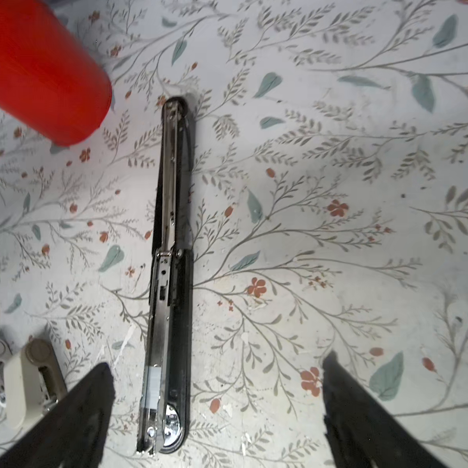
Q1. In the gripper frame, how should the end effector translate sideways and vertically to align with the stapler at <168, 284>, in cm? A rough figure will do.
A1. 4 left, 5 down

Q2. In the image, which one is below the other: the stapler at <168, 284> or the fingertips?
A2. the fingertips

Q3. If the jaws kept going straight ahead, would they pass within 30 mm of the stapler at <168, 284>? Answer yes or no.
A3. no

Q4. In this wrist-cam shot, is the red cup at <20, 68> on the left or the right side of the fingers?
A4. left

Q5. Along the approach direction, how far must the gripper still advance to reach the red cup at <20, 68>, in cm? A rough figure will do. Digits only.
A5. 20

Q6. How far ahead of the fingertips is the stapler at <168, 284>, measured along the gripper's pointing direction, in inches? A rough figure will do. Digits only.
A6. 4

